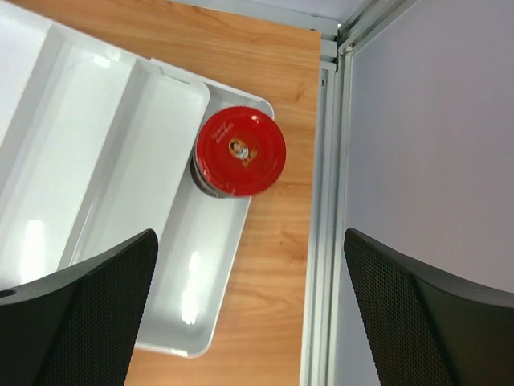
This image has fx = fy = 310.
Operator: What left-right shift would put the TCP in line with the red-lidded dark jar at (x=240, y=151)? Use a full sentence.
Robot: The sideways correction needed to align the end effector with the red-lidded dark jar at (x=240, y=151) is 0.008 m left.
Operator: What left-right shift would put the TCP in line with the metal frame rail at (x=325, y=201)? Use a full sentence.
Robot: The sideways correction needed to align the end effector with the metal frame rail at (x=325, y=201) is 0.096 m right.
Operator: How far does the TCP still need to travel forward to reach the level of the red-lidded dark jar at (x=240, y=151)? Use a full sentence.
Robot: Depth-wise, along the approach, the red-lidded dark jar at (x=240, y=151) lies in front of the fingers by 0.084 m.
